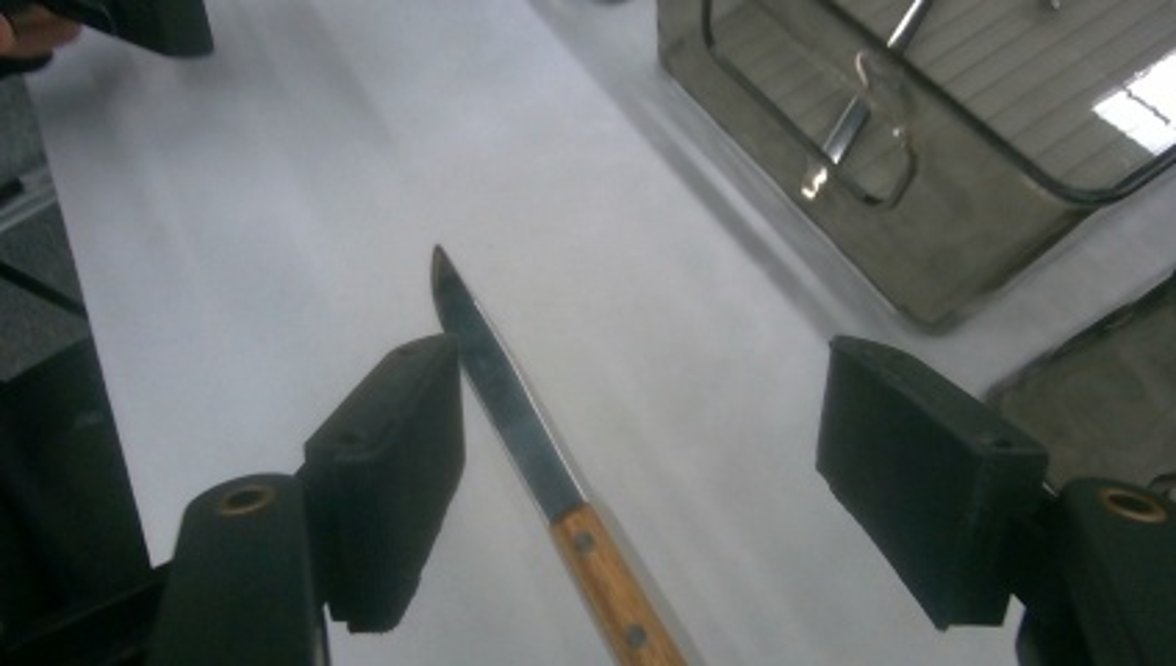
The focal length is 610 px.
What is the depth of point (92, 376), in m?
0.367
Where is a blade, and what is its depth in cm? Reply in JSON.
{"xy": [500, 387], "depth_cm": 19.5}
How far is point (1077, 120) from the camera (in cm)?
20.8
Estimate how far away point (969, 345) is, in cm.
18.6
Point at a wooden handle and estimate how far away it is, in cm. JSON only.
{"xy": [639, 639], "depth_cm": 15.8}
